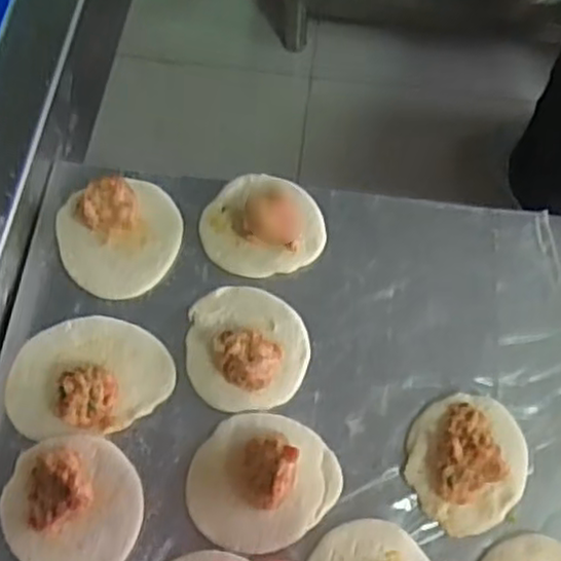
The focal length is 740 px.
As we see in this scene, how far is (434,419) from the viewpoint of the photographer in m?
0.516

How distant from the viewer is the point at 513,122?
1.456 metres

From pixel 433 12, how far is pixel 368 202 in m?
1.169

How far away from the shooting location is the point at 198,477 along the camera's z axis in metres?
0.499

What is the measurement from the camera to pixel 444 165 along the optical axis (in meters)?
1.506

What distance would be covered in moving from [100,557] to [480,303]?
32.4 centimetres

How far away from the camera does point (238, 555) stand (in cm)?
47.5

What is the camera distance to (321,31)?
160.8 centimetres

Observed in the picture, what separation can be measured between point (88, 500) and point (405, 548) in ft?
0.685

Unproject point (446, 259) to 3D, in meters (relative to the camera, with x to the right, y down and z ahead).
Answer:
(0.129, -0.016, 0.573)

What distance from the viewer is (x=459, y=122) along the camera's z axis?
149.5 cm

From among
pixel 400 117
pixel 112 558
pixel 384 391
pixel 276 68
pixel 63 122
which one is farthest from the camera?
pixel 276 68

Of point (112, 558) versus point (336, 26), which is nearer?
point (112, 558)

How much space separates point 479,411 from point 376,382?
0.245 feet

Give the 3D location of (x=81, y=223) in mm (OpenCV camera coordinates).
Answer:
(-149, -43, 552)

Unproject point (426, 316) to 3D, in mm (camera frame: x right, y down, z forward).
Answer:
(111, 28, 556)

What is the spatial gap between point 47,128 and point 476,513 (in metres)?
0.435

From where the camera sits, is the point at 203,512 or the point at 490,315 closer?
the point at 203,512

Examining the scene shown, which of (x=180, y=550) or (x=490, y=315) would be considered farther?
(x=490, y=315)

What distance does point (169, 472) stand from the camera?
50.0 cm

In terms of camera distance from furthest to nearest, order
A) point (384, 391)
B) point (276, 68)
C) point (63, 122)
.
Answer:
1. point (276, 68)
2. point (63, 122)
3. point (384, 391)

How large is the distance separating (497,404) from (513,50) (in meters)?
1.322

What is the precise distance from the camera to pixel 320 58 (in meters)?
1.640
